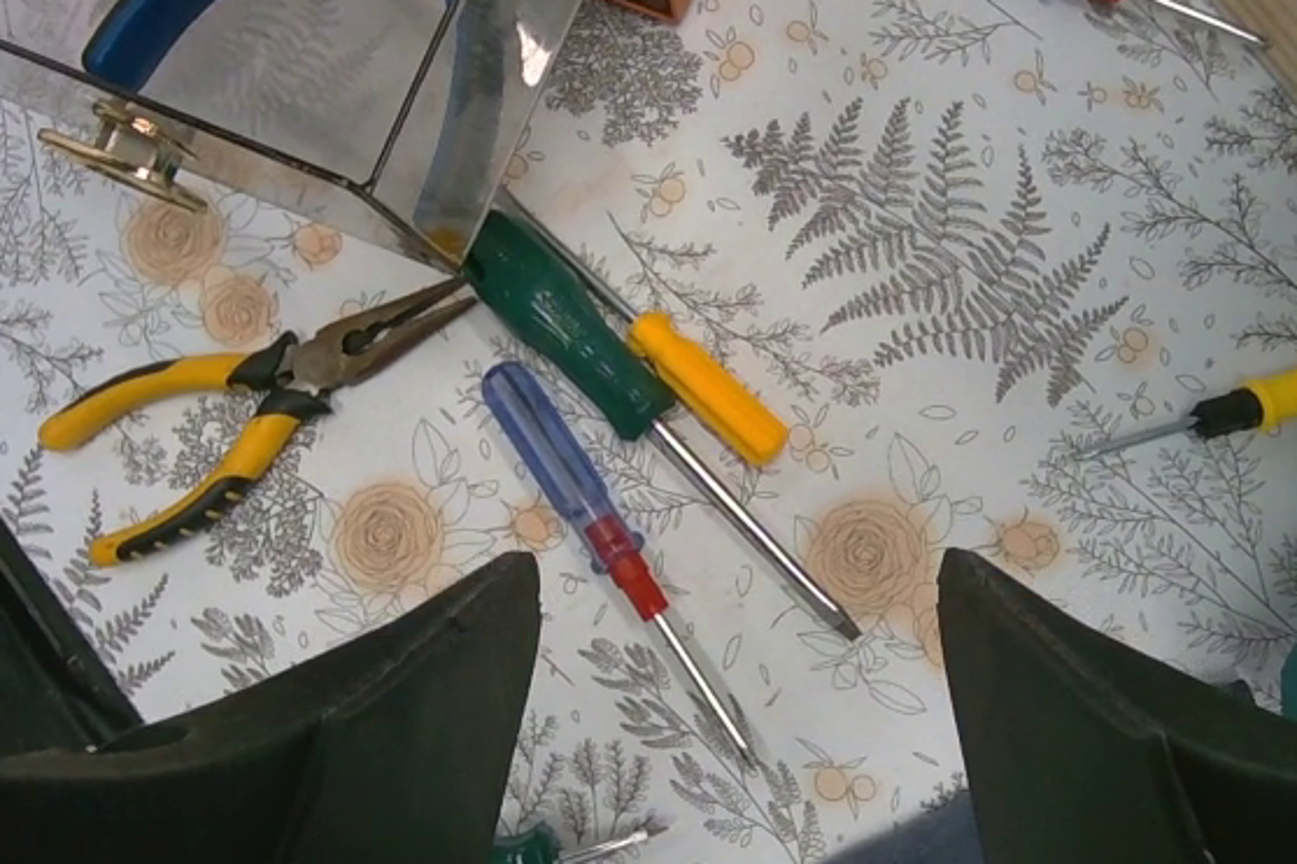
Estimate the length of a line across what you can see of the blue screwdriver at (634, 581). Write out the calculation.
Physical span: about 16.4 cm
Edge pixels: (496, 366), (753, 765)
Apparent span = sqrt((753 - 496)^2 + (765 - 366)^2) = 475 px
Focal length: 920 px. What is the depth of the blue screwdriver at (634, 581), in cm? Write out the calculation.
Depth = focal length * physical span / apparent span = 920 * 16.4 / 475 = 31.8 cm
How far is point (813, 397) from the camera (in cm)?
32.9
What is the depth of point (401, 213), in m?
0.227
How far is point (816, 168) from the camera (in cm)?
34.1
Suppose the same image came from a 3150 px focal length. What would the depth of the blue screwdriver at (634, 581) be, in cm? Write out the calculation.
Depth = focal length * physical span / apparent span = 3150 * 16.4 / 475 = 108.8 cm
